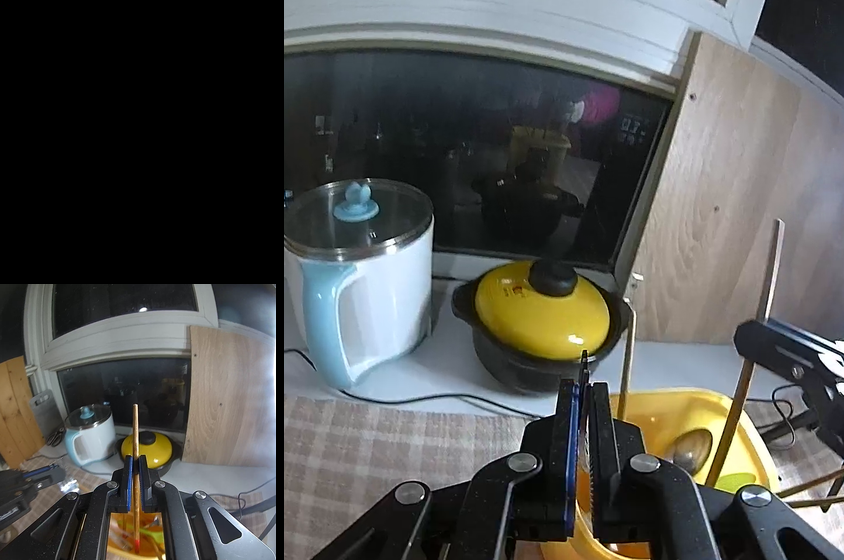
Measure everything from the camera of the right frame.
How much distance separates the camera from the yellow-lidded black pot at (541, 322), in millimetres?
334

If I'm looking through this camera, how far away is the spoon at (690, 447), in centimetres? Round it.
24

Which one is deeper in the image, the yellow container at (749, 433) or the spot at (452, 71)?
spot at (452, 71)

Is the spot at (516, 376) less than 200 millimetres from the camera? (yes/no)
No

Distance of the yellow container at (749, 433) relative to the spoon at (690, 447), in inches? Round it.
2

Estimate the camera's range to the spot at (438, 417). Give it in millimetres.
316

